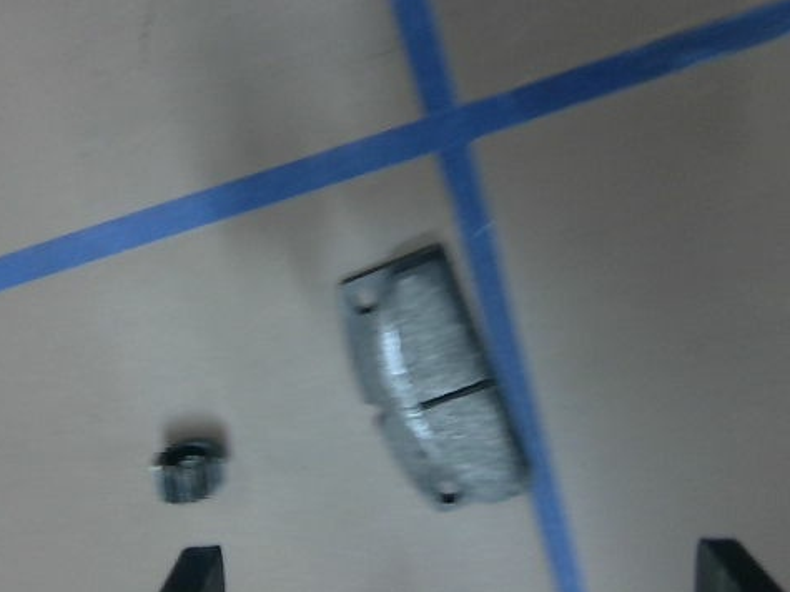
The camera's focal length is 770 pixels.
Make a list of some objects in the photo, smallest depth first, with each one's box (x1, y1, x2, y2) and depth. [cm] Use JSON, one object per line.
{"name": "gray metal brake pad", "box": [339, 246, 527, 509], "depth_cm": 23.4}
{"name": "small black metal nut", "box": [151, 439, 225, 504], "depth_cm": 24.4}

